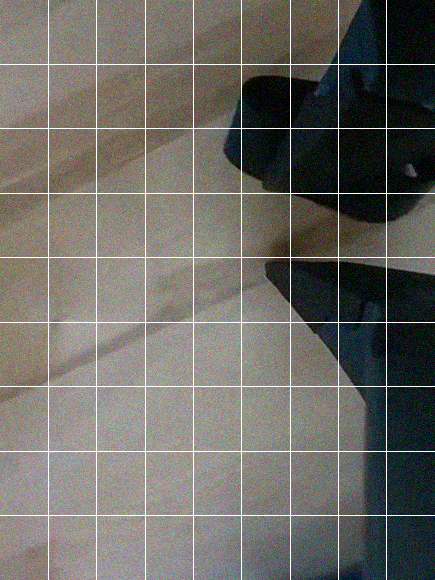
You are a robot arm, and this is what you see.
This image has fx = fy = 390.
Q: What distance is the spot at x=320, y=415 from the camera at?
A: around 4.7 in
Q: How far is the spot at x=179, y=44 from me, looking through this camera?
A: around 4.0 in
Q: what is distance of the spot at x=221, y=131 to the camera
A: around 4.1 in
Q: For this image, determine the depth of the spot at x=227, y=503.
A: around 4.9 in
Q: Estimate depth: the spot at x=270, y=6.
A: around 3.8 in
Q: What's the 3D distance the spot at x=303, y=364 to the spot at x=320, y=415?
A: around 0.6 in
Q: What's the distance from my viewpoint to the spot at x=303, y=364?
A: around 4.5 in
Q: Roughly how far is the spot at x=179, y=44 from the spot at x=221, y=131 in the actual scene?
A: around 1.0 in
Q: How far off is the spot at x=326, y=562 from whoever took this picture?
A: around 5.0 in
